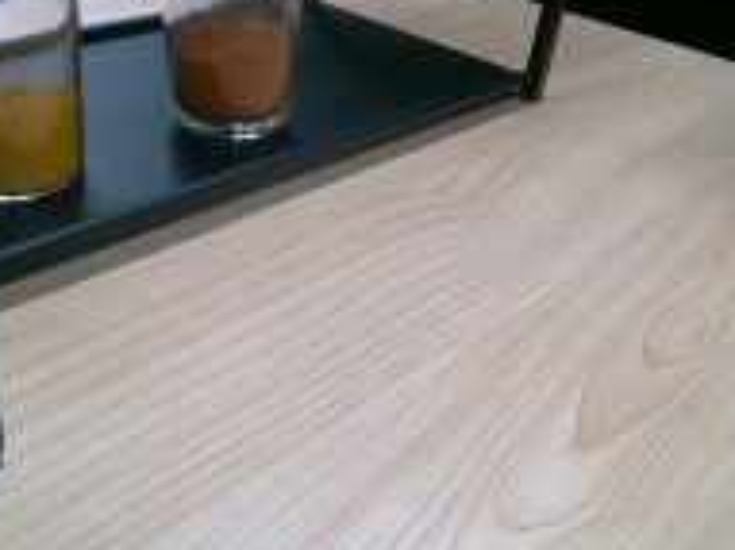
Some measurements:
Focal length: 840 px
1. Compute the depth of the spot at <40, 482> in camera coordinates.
24.6 cm
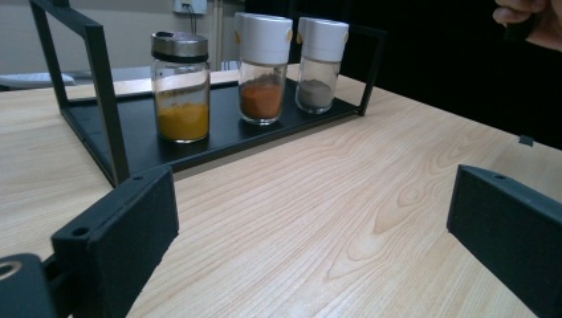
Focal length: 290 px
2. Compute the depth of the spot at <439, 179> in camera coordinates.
41.3 cm
